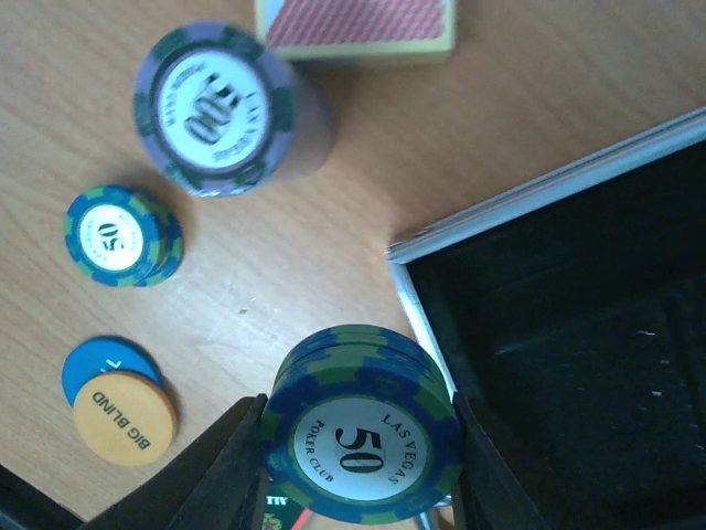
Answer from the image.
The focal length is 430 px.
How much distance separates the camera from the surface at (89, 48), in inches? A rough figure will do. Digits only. 7
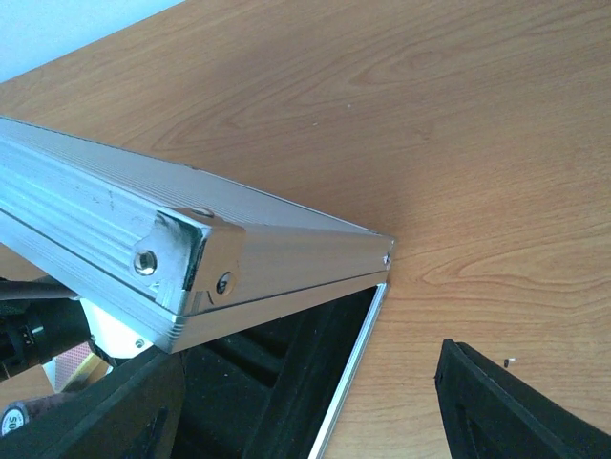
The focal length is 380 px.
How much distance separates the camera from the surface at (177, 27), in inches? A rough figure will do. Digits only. 18
